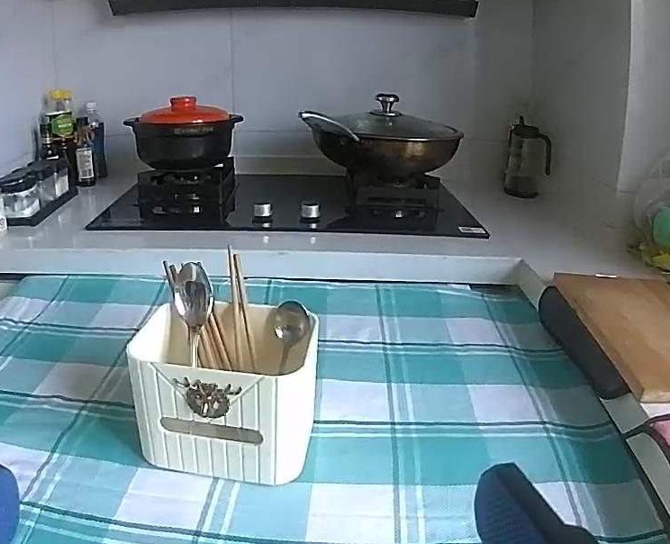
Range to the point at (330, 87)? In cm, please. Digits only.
136.3
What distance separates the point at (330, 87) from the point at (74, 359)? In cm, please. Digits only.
97.4
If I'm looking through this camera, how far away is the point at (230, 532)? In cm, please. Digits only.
43.1
